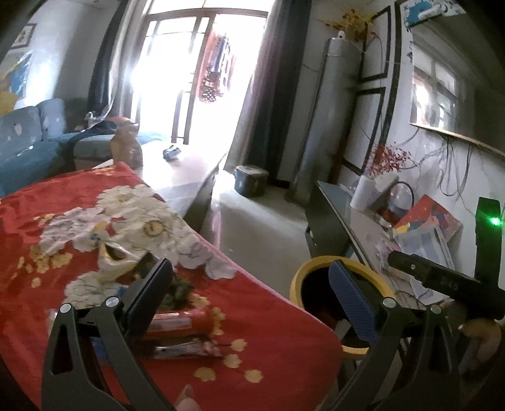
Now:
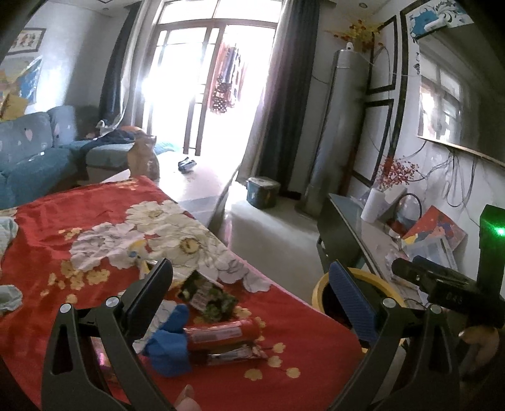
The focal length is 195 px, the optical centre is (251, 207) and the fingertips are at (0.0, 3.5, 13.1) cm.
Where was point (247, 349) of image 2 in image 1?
[198, 344]
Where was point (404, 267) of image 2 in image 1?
[398, 257]
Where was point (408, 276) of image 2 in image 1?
[402, 265]
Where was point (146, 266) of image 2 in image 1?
[105, 248]
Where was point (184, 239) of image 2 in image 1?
[149, 221]
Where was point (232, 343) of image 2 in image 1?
[180, 335]
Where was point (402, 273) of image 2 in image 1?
[396, 263]
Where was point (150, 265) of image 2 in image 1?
[109, 247]
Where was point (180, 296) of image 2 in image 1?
[132, 280]
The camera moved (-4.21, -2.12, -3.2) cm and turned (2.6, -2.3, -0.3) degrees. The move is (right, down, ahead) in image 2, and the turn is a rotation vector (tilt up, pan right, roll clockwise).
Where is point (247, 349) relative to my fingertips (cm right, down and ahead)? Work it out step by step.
Same point in image 1: (198, 344)
Lens distortion: too large to triangulate
Depth by eye ≈ 17.7 cm
Right of the camera ≈ -0.5 cm
Down from the camera ≈ 16.1 cm
Offset = (right, down, depth) - fingertips = (-0.5, 16.1, 17.7) - (0.0, 3.5, 13.1) = (-0.5, 12.6, 4.6) cm
Would closing now pinch that exact spot? no
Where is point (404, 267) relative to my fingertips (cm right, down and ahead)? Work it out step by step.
Same point in image 1: (398, 257)
Lens distortion: too large to triangulate
Depth by eye ≈ 14.3 cm
Right of the camera ≈ 15.4 cm
Down from the camera ≈ 6.0 cm
Offset = (right, down, depth) - fingertips = (15.4, 6.0, 14.3) - (0.0, 3.5, 13.1) = (15.4, 2.5, 1.2) cm
Would closing now pinch that exact spot? no
